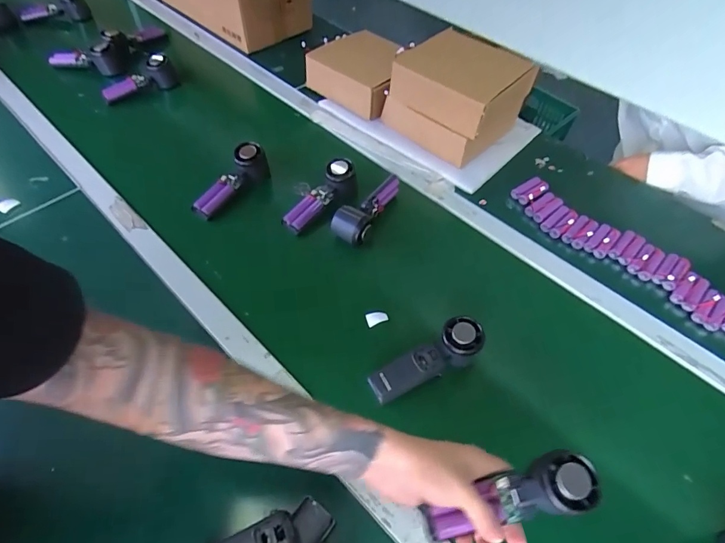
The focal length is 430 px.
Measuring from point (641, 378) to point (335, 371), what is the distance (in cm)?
49.6

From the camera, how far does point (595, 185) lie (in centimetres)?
85.9

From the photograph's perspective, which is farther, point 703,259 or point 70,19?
point 70,19

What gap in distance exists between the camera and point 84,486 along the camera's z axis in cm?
58.2

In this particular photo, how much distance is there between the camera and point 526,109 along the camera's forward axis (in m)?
1.528

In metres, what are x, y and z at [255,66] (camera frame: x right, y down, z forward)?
(-0.252, -0.486, 1.009)

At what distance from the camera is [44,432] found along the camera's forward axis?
1.914ft

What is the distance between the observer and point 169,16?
122.6 cm

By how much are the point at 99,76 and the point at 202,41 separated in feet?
0.916

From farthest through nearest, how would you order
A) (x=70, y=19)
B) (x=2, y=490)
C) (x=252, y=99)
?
1. (x=70, y=19)
2. (x=252, y=99)
3. (x=2, y=490)

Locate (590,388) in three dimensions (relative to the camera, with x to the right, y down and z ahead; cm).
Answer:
(34.8, 17.8, 65.7)

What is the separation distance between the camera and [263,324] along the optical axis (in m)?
0.782

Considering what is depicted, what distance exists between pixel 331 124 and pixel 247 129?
0.230 metres

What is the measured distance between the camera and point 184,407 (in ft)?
1.155

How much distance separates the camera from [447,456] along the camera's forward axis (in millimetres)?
396

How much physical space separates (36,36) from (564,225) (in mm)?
1366

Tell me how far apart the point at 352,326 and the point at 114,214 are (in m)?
0.449

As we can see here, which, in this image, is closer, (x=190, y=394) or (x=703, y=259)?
(x=190, y=394)

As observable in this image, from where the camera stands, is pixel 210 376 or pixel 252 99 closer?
pixel 210 376

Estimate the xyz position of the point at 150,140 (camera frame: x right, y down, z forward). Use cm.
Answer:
(-48.3, -29.9, 98.0)

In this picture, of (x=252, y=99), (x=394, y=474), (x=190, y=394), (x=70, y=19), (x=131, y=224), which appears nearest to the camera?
(x=190, y=394)

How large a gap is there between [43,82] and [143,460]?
0.922 m

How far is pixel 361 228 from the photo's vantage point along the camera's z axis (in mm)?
695
